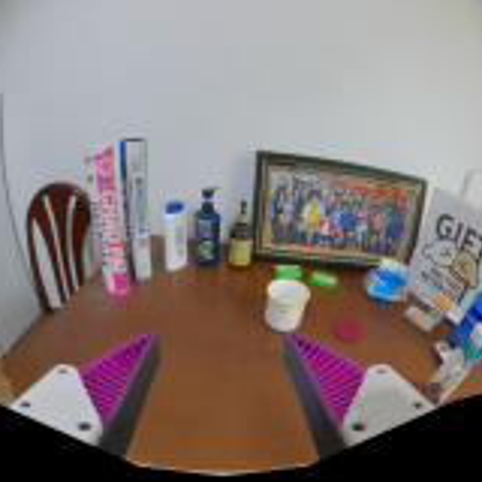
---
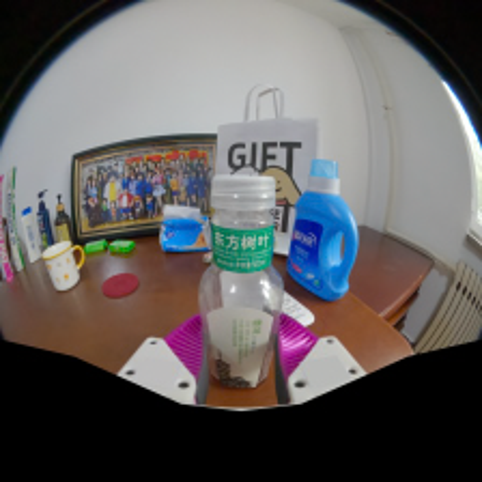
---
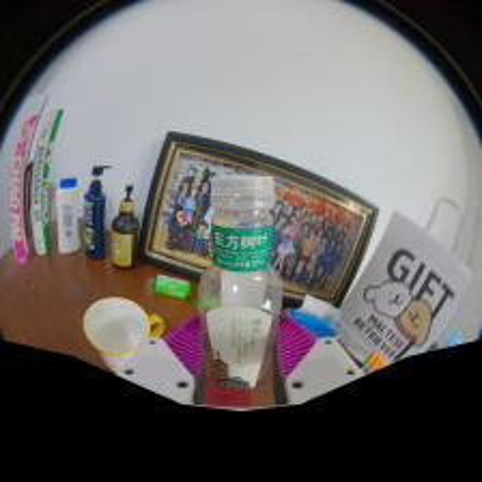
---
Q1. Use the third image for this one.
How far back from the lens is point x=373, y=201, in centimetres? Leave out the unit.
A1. 48.2

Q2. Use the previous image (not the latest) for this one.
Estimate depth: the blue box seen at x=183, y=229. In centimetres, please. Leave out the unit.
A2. 47.7

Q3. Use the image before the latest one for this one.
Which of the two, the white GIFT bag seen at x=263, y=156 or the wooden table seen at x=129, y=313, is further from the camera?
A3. white GIFT bag

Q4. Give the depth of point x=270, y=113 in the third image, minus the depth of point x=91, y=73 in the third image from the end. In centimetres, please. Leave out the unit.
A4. -29.3

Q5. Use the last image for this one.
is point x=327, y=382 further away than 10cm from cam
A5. nope

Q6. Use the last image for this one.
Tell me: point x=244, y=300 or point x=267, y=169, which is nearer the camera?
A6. point x=244, y=300

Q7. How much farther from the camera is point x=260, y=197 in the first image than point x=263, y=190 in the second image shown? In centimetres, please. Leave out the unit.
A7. 70.2

